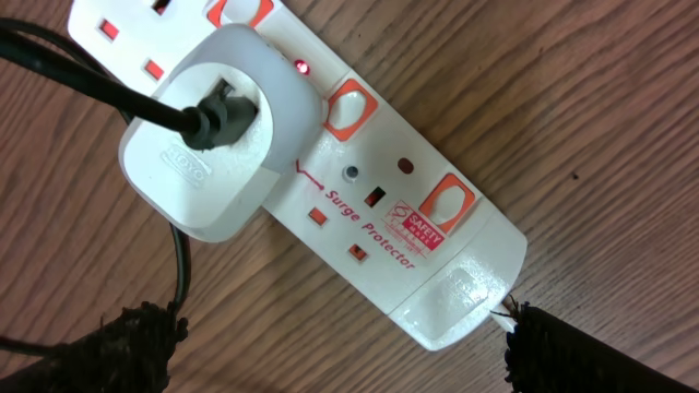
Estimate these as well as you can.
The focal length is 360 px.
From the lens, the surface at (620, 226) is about 15.9 centimeters away.
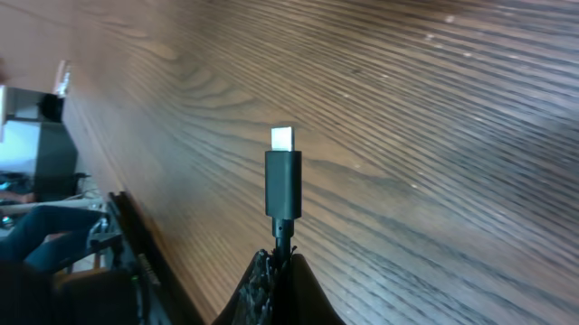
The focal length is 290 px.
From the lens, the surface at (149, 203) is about 35.2 centimeters away.
